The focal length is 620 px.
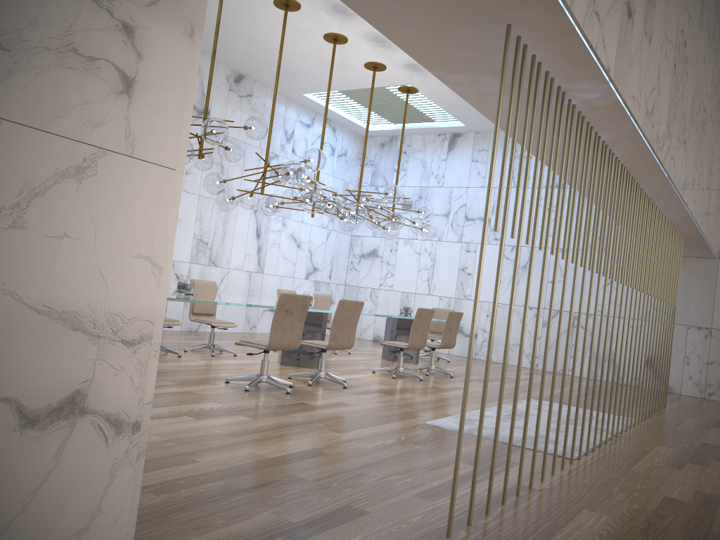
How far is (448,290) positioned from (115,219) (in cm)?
1318

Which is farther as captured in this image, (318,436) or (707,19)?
(707,19)

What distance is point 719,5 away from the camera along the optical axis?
7387 mm

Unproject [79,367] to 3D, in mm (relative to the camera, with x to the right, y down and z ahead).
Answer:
(-439, 152, 976)

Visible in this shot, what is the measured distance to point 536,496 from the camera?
12.3ft

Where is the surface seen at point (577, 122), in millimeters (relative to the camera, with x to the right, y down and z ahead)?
(1435, -971, 4111)

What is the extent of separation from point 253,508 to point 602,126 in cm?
350

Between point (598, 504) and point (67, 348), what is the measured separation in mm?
3602

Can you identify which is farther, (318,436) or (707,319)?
(707,319)

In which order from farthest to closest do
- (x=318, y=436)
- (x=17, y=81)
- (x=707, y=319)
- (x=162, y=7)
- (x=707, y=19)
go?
1. (x=707, y=319)
2. (x=707, y=19)
3. (x=318, y=436)
4. (x=162, y=7)
5. (x=17, y=81)

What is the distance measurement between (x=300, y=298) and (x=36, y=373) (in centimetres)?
538

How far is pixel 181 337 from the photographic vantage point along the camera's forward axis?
10.3 metres

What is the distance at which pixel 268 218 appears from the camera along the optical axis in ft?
42.7

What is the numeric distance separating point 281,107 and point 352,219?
5846 millimetres

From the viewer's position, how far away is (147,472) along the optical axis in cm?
330

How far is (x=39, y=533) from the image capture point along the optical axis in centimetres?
94

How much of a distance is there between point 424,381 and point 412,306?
234 inches

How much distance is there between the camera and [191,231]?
11.3 m

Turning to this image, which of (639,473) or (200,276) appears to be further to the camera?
(200,276)

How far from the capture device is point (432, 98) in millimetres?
12061

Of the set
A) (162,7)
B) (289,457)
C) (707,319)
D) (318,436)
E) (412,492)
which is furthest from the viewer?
(707,319)

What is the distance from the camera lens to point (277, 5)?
7.90 m

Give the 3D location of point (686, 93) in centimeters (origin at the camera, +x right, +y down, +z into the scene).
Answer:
(323, -175, 616)
